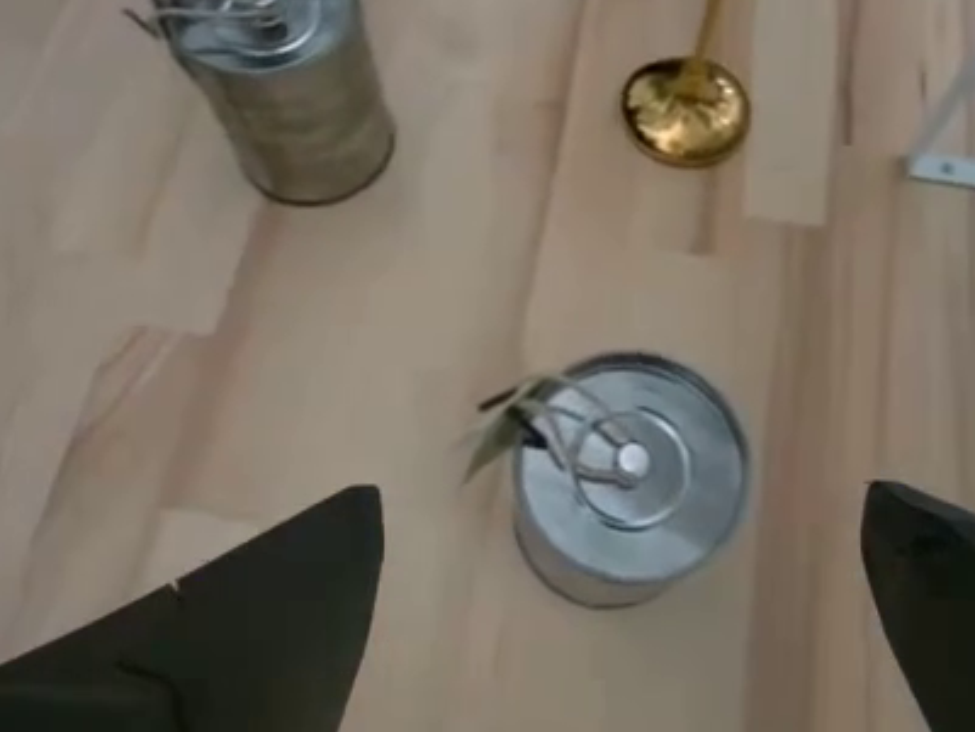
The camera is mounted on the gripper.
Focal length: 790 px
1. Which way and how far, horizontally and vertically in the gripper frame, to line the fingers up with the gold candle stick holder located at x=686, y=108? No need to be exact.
right: 6 centimetres and up: 5 centimetres
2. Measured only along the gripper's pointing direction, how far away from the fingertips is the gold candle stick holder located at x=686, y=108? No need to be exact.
32 centimetres
